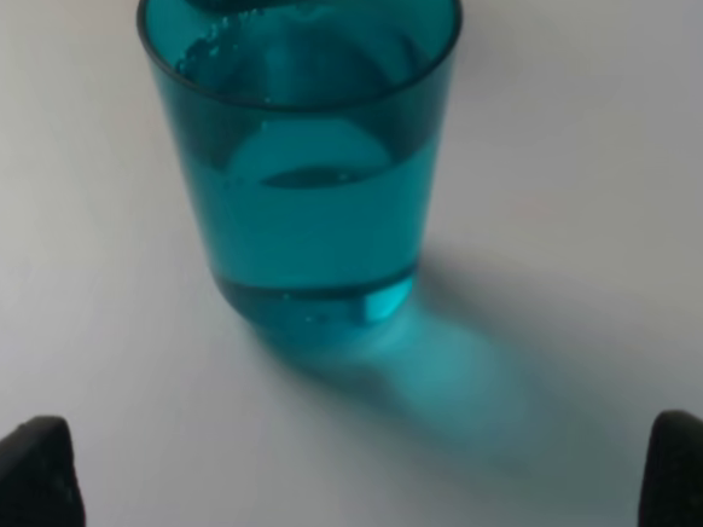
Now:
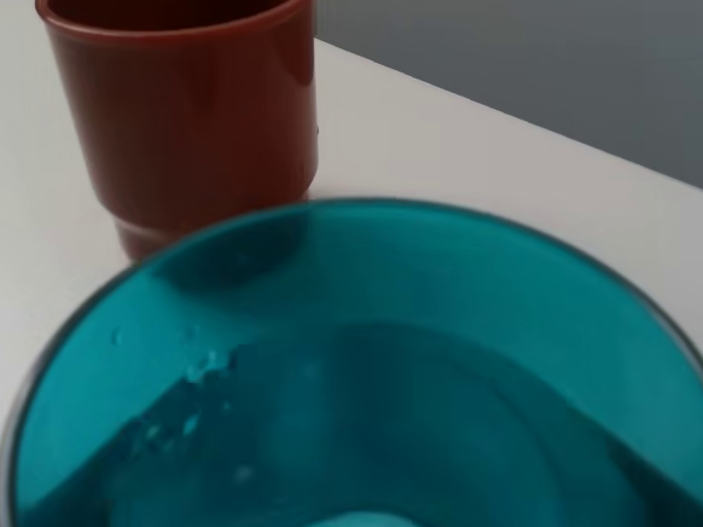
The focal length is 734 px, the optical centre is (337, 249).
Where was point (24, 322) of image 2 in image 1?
[88, 30]
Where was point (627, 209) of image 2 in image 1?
out of view
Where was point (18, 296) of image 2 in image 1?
[80, 12]
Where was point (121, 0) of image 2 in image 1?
out of view
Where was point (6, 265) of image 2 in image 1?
out of view
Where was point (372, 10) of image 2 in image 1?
out of view
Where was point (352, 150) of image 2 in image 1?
out of view
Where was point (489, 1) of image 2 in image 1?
out of view
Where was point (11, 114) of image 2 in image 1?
out of view
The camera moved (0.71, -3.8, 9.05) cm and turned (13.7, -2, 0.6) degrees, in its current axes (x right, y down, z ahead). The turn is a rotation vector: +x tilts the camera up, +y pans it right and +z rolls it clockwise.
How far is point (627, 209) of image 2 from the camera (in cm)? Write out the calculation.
In image 1: out of view, so can't triangulate
Estimated depth ≈ 27.8 cm
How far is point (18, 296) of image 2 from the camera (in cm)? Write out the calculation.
In image 1: (80, 12)
Lens distortion: small
Without the rotation = (80, 12) rotated by (-13.7, 2, -0.6) degrees = (118, 199)
Parallax in x = 118 - 18 = 100 px
Pixels from centre = 118 - 337 = -219 px
Depth = (focal length * move right - pixels from centre * move ahead) / parallax = (734 * 0.71 - (-219) * 9.05) / 100 = (521.14 - (-1981.95)) / 100 = 2503.09 / 100 = 25.0 cm
